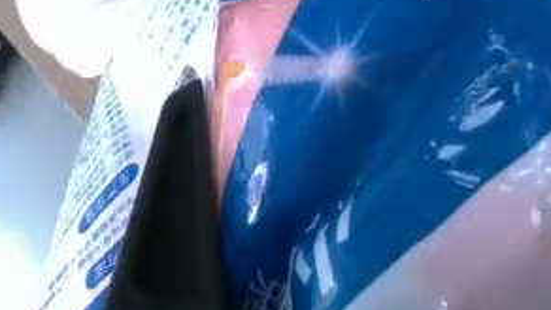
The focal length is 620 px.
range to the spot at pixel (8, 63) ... 2.11 m.
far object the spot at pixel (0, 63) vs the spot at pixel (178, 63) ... The spot at pixel (0, 63).
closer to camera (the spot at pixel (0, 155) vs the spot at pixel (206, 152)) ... The spot at pixel (206, 152).
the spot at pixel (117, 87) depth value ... 0.14 m.
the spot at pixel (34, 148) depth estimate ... 1.90 m.
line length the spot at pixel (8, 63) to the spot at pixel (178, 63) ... 2.23 m.
